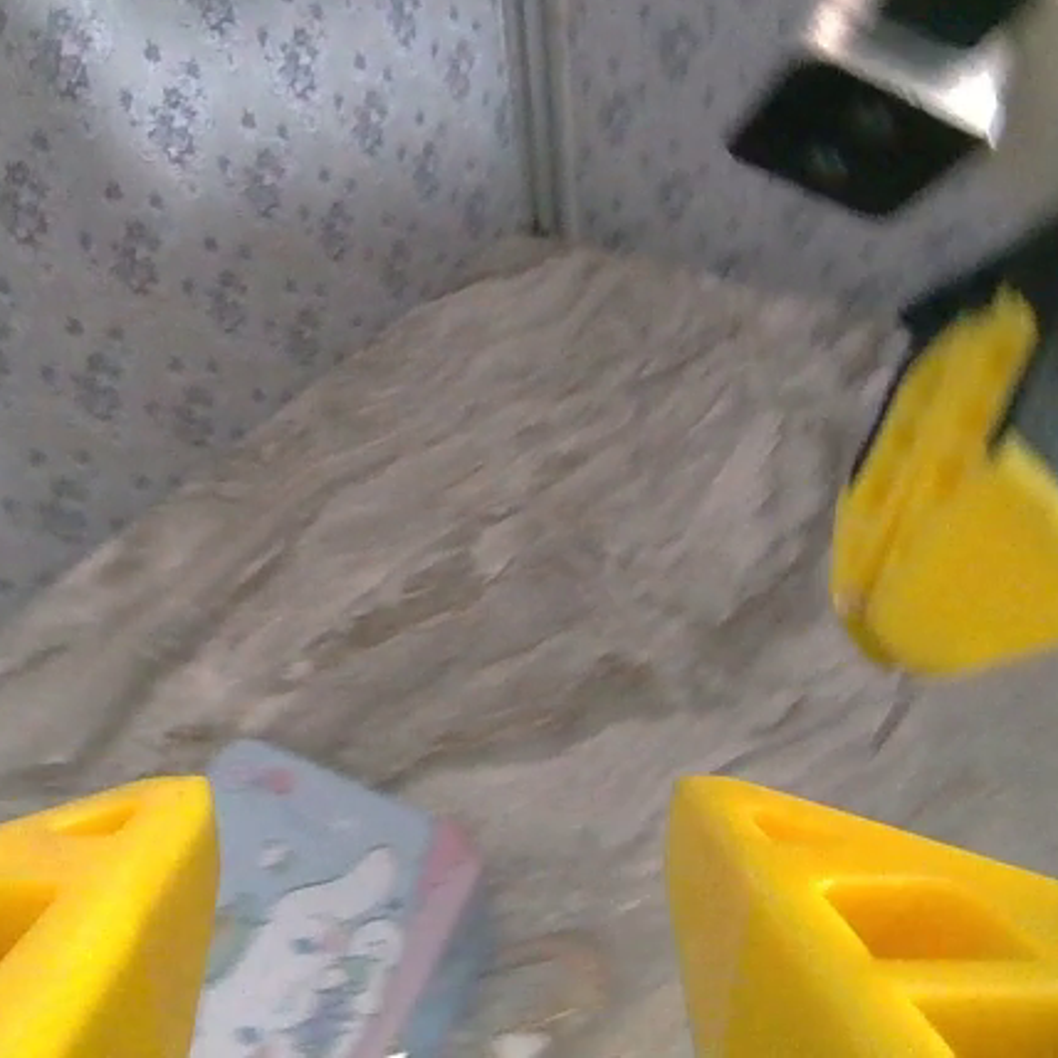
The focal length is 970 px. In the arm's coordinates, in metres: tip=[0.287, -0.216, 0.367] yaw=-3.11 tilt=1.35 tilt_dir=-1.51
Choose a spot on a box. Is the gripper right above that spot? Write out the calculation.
Box: pixel (320, 923)
Spot straight below the gripper: below the image
Gap right in the image ≈ -0.078 m
Gap up in the image ≈ 0.131 m
Image right, in the arm's axes = (cos(yaw), sin(yaw)) = (cos(-3.11), sin(-3.11)) = (-1.000, -0.032)
Image up, in the arm's axes = (-sin(yaw), cos(yaw)) = (0.032, -1.000)
Move = gap right × image right + gap up × image up = -0.078 × (-1.000, -0.032) + 0.131 × (0.032, -1.000) = (0.082, -0.129) m
New position = tip + move = (0.287, -0.216) + (0.082, -0.129) = (0.369, -0.345) m
Length of the move = √(0.082² + (-0.129)²) = 0.153 m
Lined up (within 0.02 m)? 0.153 ≥ 0.02, so no
